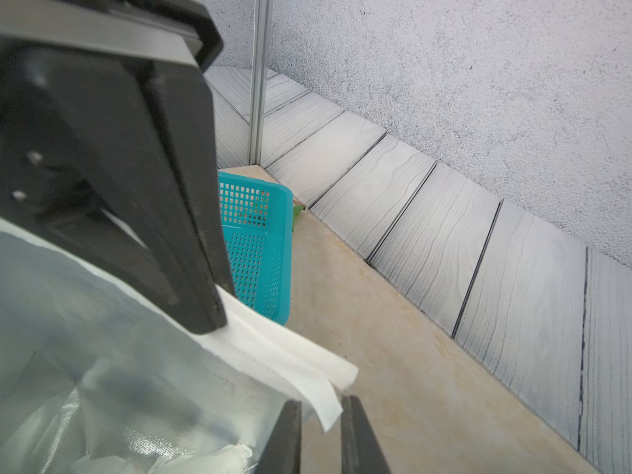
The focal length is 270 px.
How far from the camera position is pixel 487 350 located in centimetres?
44.6

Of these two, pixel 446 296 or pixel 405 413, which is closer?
pixel 405 413

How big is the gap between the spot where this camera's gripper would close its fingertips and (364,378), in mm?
338

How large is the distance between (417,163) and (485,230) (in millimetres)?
160

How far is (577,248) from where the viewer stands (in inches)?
14.60

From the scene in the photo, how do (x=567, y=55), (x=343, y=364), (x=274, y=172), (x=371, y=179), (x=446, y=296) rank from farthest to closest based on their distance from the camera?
(x=274, y=172)
(x=371, y=179)
(x=446, y=296)
(x=567, y=55)
(x=343, y=364)

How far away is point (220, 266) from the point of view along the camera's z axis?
0.088 metres

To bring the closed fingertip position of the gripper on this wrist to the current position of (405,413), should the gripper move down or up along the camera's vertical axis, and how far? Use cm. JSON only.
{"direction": "down", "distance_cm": 17.8}

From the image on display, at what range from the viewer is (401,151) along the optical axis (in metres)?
0.520

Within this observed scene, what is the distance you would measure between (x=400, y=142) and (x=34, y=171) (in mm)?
530

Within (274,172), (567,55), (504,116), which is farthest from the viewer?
(274,172)

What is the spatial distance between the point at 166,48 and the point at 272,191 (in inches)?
19.11

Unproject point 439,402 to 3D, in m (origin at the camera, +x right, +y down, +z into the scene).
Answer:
(0.188, 0.234, 0.388)

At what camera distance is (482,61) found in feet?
1.318

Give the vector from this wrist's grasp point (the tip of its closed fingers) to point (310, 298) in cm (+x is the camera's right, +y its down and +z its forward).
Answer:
(-1.1, 5.0, 39.0)

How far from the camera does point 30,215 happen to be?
0.262ft

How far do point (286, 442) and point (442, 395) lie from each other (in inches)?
16.76

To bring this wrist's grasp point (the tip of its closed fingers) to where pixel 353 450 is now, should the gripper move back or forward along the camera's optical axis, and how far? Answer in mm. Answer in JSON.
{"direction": "back", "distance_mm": 26}

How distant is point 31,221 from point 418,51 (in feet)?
1.779

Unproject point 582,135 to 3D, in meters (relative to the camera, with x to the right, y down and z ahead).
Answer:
(0.343, -0.121, 0.349)

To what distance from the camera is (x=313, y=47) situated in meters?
0.626

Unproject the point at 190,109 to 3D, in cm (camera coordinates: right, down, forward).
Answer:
(-3.6, -3.4, 7.9)

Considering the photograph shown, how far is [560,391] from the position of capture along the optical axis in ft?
1.260

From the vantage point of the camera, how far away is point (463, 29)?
16.05 inches

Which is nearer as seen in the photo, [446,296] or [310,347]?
[310,347]

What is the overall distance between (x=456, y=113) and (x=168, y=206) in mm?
496

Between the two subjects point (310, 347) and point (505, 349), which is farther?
point (505, 349)
